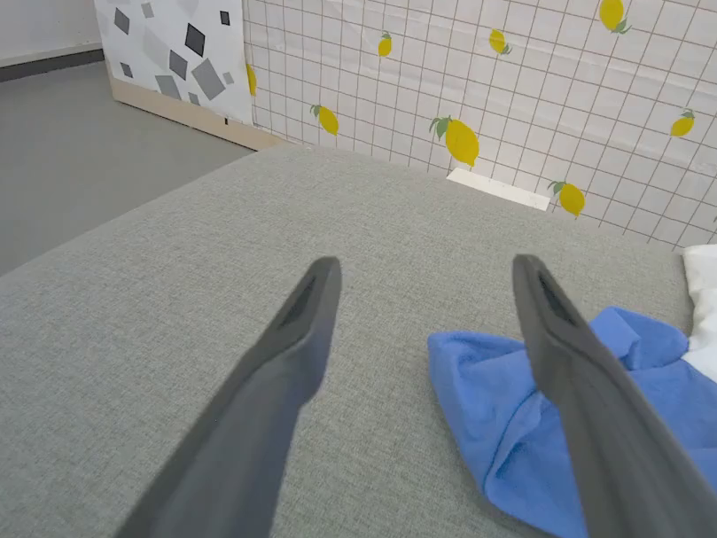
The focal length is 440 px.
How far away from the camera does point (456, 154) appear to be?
0.910m

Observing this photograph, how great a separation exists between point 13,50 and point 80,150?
0.670 m

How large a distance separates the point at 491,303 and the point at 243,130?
1066mm

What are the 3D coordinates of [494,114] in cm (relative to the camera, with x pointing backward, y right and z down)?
(-82.2, 27.1, -31.0)

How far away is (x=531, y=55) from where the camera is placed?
730mm

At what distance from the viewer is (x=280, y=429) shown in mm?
76

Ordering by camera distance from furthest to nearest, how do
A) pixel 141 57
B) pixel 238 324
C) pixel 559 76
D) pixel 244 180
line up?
pixel 141 57 → pixel 559 76 → pixel 244 180 → pixel 238 324

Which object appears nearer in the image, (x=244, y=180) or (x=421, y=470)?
(x=421, y=470)

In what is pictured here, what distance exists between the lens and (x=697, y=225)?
740 mm

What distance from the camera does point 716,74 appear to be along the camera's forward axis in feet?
1.982

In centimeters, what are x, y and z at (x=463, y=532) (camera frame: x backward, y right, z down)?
(-17.5, 4.2, 10.6)

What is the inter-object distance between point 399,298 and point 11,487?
20.0 cm

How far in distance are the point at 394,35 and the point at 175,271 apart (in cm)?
74.3

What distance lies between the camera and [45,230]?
902mm

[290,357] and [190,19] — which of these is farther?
[190,19]

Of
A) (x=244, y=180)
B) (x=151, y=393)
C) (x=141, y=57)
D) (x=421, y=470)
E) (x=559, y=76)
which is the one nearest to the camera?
(x=421, y=470)

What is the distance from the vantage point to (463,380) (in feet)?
0.646

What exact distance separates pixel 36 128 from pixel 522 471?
1.497 metres

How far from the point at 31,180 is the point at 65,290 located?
0.967m

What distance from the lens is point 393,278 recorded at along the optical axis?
11.41 inches

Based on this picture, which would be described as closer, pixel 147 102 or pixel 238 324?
pixel 238 324

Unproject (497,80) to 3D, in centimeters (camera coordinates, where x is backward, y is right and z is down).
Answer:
(-78.3, 26.6, -36.4)

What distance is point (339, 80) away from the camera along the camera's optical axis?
3.125 ft
